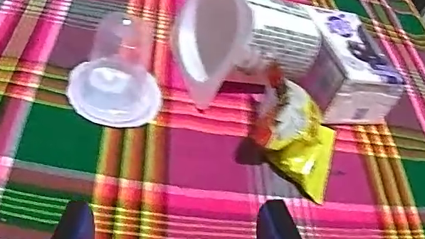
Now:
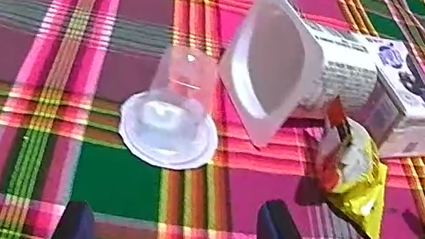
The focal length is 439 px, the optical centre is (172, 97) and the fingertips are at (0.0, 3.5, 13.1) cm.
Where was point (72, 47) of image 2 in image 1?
[30, 21]
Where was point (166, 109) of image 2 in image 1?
[113, 74]
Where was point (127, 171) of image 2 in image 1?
[71, 128]
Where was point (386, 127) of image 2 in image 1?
[331, 92]
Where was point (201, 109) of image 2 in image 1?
[146, 75]
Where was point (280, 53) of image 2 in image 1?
[220, 20]
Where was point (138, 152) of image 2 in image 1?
[83, 112]
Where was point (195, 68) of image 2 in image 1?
[129, 31]
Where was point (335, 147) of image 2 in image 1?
[273, 107]
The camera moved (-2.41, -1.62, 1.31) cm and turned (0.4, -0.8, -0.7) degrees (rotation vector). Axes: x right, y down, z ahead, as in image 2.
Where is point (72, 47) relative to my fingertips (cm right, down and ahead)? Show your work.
In image 1: (30, 21)
Lens distortion: too large to triangulate
Estimated depth ≈ 23.0 cm
Right of the camera ≈ -5.4 cm
Down from the camera ≈ -2.7 cm
Offset = (right, down, depth) - fingertips = (-5.4, -2.7, 23.0) - (0.0, 3.5, 13.1) = (-5.4, -6.2, 9.9) cm
If I closed now, would that point be between the fingertips? no
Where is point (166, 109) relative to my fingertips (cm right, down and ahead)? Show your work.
In image 1: (113, 74)
Lens distortion: small
Corrected for the turn = (113, 74) rotated by (-0.4, 0.8, 0.7) degrees = (120, 76)
Disparity in x = 120 - 166 = -46 px
Pixels from centre = 120 - 172 = -52 px
Depth = (focal length * move right - pixels from centre * move ahead) / disparity = (439 * (-2.41) - (-52) * 1.31) / (-46) = (-1057.99 - (-68.12)) / (-46) = -989.87 / (-46) = 21.5 cm
Right of the camera = (x - centre x) * depth / focal length = (166 - 172) * 21.5 / 439 = -0.3 cm
Down from the camera = (y - centre y) * depth / focal length = (109 - 97) * 21.5 / 439 = 0.6 cm
Offset = (right, down, depth) - fingertips = (-0.3, 0.6, 21.5) - (0.0, 3.5, 13.1) = (-0.3, -2.9, 8.4) cm
If I closed now, would that point be between the fingertips? no
